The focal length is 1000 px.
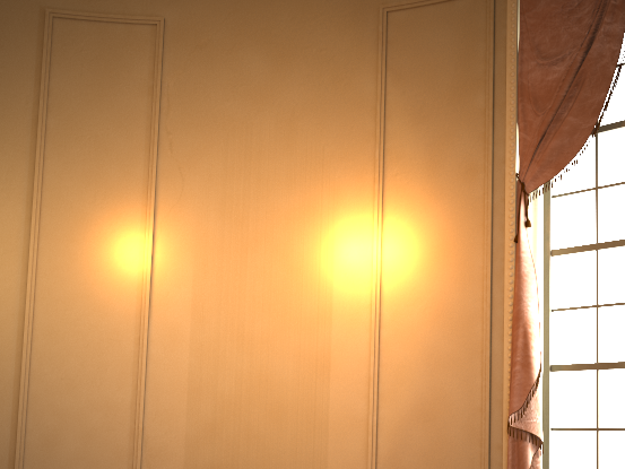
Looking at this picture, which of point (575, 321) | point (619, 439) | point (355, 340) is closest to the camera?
point (619, 439)

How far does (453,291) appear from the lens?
213 inches

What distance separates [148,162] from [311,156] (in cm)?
98

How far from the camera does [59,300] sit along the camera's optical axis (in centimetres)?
586

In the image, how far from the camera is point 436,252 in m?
5.51

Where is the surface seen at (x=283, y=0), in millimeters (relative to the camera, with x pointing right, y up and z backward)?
(-175, 1401, -6193)

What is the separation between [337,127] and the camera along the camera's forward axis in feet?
19.4

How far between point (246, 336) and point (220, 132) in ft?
4.07

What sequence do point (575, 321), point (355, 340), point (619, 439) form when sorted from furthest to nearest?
point (355, 340), point (575, 321), point (619, 439)

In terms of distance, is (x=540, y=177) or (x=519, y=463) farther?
(x=540, y=177)

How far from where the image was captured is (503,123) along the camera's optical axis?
5443mm

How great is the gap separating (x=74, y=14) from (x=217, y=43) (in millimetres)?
877

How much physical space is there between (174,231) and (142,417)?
1.11m

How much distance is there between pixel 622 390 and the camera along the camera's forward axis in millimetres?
4925

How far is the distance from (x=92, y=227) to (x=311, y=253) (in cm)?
131

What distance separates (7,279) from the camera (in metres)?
5.83

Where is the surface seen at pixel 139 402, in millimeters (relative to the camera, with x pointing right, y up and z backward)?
(-1001, -974, -5755)

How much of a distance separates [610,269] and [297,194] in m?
1.85

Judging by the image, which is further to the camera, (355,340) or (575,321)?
(355,340)

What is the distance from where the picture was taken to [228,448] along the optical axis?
5.67m

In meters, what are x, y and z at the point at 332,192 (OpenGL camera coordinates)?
(0.12, 0.24, -5.84)

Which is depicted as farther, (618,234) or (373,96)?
(373,96)

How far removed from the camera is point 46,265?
19.3ft
